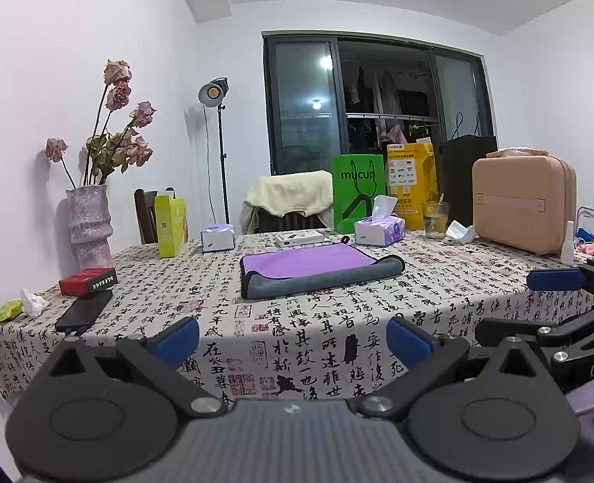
- Say whether point (324, 107) is located less than 1.1 m from the camera that shot this. Answer yes or no.
= No
- Between point (57, 331) and point (518, 179), what's the distance? [m] Leave out the unit.
= 0.98
- In this picture, how far from the camera is point (322, 220)? [m] Leave out the unit.
= 1.86
